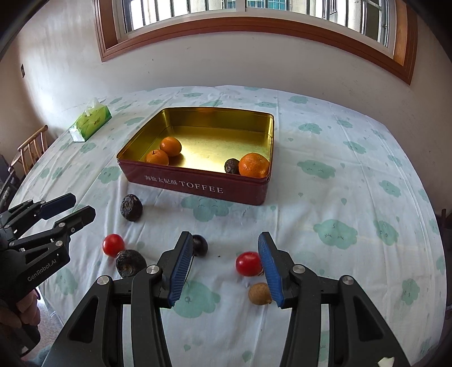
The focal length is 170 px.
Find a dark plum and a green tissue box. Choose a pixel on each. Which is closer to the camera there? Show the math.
Dark plum: pixel (200, 246), depth ≈ 17.9 cm
Green tissue box: pixel (90, 123), depth ≈ 38.0 cm
Depths: 17.9 < 38.0
Closer: dark plum
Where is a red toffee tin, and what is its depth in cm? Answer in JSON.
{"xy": [198, 188], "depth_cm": 23.1}
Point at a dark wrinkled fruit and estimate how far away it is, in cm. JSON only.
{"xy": [232, 166], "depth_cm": 23.7}
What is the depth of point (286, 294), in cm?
6.3
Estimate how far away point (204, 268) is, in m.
0.181
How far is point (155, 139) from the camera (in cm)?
34.0
